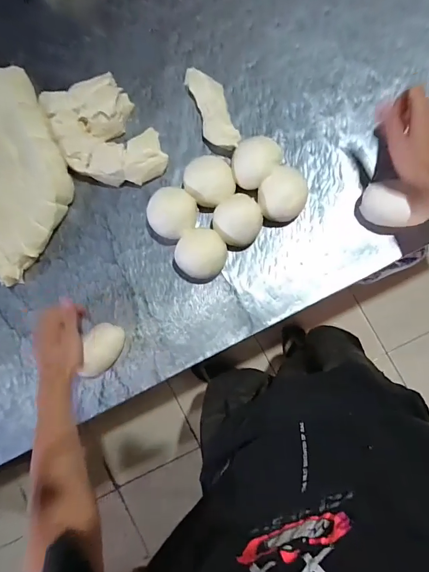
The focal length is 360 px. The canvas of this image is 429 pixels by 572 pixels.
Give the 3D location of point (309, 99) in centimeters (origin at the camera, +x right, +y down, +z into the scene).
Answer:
(14.8, -29.2, 56.1)

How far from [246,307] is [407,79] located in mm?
425

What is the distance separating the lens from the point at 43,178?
0.581 metres

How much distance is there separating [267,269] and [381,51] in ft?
1.222

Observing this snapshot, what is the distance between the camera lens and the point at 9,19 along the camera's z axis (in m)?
0.662

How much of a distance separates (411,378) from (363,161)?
103.6cm

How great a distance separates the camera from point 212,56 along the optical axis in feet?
1.954

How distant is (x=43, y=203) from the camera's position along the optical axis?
23.18 inches

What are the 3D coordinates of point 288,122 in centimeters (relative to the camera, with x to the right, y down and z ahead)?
(11.8, -26.0, 57.0)

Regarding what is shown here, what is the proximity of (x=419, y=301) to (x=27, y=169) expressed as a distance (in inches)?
49.47

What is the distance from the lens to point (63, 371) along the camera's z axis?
1.639 ft

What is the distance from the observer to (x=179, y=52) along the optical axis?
607 millimetres

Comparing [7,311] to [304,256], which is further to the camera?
[7,311]

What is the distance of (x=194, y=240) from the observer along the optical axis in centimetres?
53.5

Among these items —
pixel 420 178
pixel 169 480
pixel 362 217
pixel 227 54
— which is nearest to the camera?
pixel 420 178

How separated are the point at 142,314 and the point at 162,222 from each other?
15.7cm

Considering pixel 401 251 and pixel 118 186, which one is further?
pixel 118 186

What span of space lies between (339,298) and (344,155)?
92.2cm

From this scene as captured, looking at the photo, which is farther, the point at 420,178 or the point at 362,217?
the point at 362,217

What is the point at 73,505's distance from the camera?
1.315ft

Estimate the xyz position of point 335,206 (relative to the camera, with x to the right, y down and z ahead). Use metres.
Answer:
(0.188, -0.123, 0.552)

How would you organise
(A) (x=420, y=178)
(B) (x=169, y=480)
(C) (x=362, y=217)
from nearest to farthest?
1. (A) (x=420, y=178)
2. (C) (x=362, y=217)
3. (B) (x=169, y=480)

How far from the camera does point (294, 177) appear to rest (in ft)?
1.693
